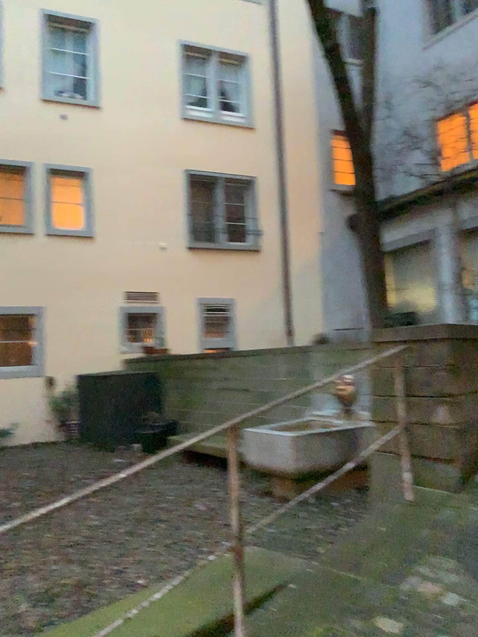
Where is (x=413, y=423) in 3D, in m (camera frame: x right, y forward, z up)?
(0.99, 2.97, -0.63)

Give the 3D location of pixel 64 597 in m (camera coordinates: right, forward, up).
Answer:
(-1.03, 3.15, -1.70)

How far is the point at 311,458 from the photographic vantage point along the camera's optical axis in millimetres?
4551

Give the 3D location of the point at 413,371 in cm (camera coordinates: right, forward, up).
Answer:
(100, 301, -34)

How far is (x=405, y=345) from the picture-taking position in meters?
3.04

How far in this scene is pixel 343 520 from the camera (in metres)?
3.84

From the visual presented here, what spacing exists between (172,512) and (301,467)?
1176 millimetres

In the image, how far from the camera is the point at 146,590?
2693mm

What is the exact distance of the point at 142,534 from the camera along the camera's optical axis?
4043 mm

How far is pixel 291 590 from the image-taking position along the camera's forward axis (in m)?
2.19

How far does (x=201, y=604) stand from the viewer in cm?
235

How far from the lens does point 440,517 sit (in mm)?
2492

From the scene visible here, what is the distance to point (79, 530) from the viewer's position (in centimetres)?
423

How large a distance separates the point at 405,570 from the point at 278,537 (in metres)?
1.53
